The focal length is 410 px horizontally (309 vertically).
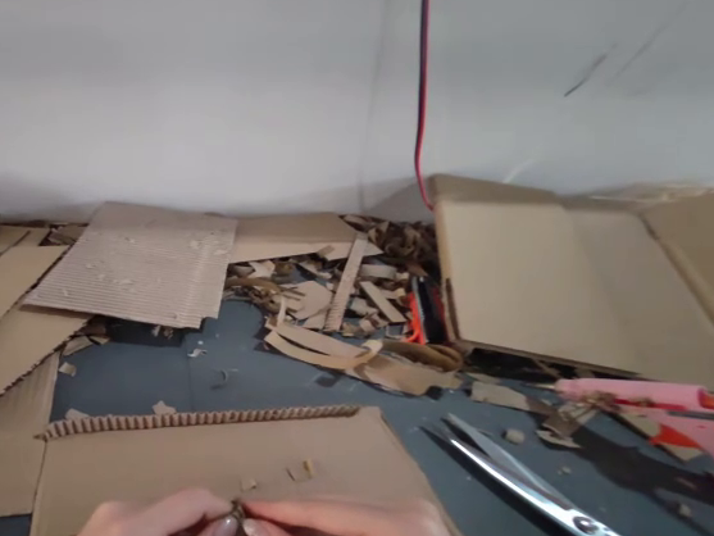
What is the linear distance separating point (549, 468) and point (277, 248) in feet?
1.170

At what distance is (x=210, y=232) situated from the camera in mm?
486

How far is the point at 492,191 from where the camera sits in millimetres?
647

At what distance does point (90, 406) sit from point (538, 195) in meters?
0.629

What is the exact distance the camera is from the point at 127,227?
442mm

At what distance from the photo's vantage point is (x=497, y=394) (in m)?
0.397

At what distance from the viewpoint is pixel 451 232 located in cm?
53.4

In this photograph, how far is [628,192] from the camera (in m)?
0.792

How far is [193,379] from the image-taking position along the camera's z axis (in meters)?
0.308

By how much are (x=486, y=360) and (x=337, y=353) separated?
14.2cm

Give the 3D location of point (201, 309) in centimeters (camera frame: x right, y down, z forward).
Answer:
(-13.5, 4.7, 35.8)

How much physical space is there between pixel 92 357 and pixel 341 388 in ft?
0.716

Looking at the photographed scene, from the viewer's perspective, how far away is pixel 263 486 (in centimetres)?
23.7

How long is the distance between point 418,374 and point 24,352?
322 mm

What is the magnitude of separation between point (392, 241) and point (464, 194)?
0.102 m

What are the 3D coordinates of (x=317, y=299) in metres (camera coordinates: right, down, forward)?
(-0.039, 0.043, 0.450)

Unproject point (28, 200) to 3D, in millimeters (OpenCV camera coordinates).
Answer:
(-411, -134, 442)

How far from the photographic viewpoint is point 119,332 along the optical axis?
32.8 cm
